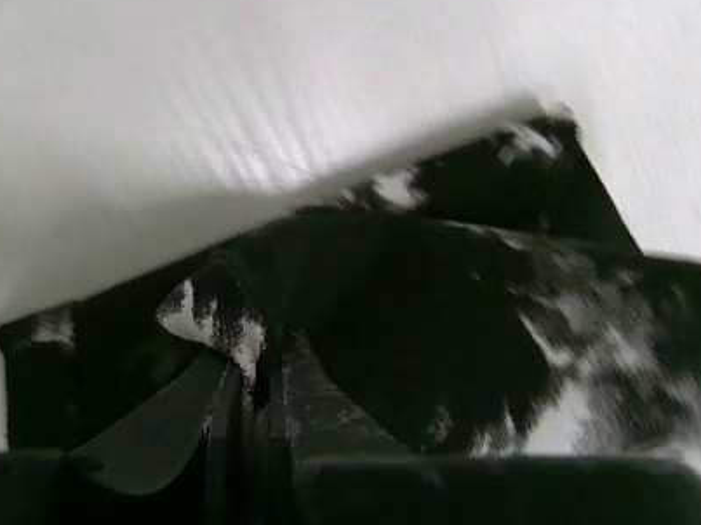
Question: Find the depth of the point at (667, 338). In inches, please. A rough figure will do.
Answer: Depth: 7 inches.

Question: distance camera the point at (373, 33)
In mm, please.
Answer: Looks like 182 millimeters.

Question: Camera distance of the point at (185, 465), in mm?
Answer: I'd say 70 millimeters.

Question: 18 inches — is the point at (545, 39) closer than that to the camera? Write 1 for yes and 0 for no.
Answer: 1

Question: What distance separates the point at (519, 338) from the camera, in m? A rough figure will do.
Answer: Depth: 0.16 meters.

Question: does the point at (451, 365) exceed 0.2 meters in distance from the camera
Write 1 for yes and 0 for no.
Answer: 0

